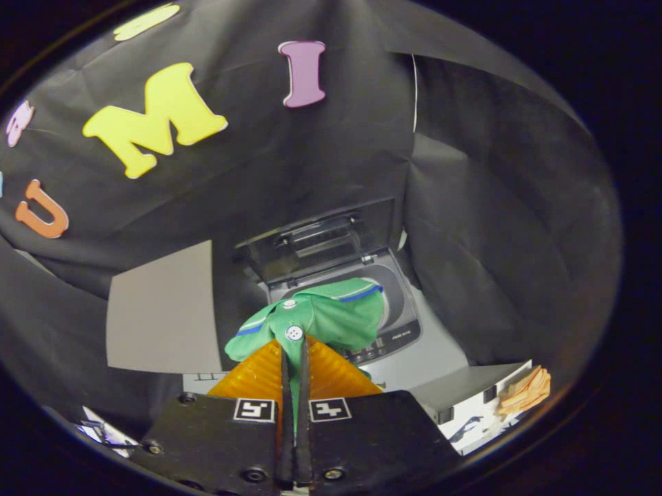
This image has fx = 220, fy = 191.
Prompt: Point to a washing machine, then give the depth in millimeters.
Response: (x=401, y=324), 532 millimeters

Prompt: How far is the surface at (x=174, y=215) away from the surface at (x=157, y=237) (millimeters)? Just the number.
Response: 178

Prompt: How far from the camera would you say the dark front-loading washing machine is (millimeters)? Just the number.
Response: Not found

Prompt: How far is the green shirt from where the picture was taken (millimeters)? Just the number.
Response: 140

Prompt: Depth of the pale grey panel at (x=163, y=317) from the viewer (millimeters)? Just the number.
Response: 338

